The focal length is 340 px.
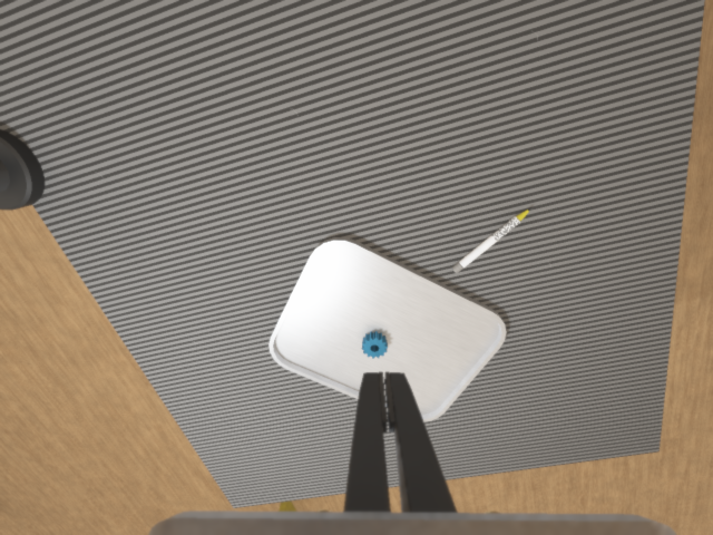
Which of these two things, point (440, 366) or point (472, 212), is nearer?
point (472, 212)

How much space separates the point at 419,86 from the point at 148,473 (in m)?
2.088

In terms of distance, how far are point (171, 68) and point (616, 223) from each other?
20.11 inches

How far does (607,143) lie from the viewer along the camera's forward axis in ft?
1.163

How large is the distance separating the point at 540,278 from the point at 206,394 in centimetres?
50.6

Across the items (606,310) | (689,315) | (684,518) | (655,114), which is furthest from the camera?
(684,518)

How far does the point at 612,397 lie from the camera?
1.609 feet

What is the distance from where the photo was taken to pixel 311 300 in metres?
0.445

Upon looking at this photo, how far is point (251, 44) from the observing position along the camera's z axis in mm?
334

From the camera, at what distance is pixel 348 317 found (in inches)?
17.84

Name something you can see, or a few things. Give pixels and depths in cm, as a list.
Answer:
- pen (489, 241): 39.5 cm
- tray (391, 305): 44.3 cm
- gear (374, 344): 46.9 cm

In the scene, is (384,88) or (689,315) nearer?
(384,88)

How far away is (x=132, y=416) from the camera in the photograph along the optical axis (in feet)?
4.965

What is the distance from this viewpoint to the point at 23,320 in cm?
132.6

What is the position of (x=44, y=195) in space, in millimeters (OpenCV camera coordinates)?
(-375, -86, 408)

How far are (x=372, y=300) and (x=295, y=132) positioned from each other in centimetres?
22.0

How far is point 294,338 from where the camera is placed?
0.471 metres

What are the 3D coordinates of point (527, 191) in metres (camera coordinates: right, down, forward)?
(0.190, -0.085, 0.378)
